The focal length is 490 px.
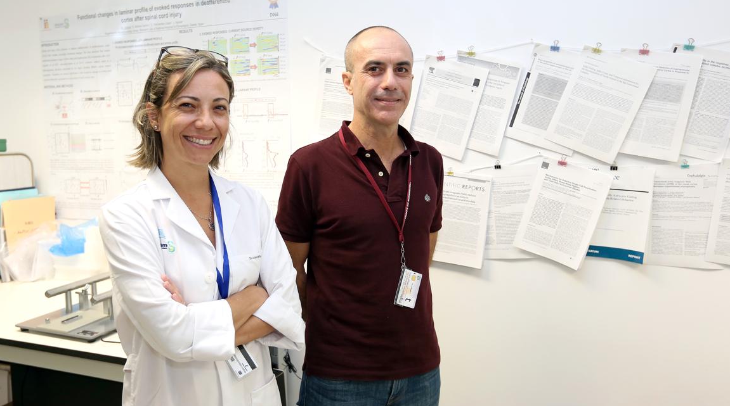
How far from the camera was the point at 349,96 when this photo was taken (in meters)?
2.09

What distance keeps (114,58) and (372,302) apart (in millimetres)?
1973

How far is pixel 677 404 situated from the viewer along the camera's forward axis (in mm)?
1826

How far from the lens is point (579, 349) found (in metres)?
1.91

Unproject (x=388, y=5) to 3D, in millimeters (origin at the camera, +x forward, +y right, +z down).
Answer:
(1993, 96, -808)

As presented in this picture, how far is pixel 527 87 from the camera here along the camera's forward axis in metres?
1.86

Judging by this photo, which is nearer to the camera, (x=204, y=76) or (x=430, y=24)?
(x=204, y=76)

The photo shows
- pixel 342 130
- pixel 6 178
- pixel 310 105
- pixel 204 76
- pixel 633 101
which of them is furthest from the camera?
pixel 6 178

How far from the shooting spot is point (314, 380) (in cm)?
137

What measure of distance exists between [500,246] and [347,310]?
87cm

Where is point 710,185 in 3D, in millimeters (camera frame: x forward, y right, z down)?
(1715, 1225, -63)

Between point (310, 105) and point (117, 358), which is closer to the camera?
point (117, 358)

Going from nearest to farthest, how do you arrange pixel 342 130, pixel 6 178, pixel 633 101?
1. pixel 342 130
2. pixel 633 101
3. pixel 6 178

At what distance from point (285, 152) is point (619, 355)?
1606mm

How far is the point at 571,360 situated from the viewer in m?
1.93

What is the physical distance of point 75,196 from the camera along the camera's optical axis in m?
2.64

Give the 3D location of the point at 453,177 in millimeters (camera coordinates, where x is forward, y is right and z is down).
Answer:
(1986, 361, -103)

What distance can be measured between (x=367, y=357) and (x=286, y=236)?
0.40 m

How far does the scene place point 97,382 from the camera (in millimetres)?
2188

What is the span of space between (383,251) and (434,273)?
2.57 ft

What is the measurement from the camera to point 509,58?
1869 mm

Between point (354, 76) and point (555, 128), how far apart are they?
2.82 ft
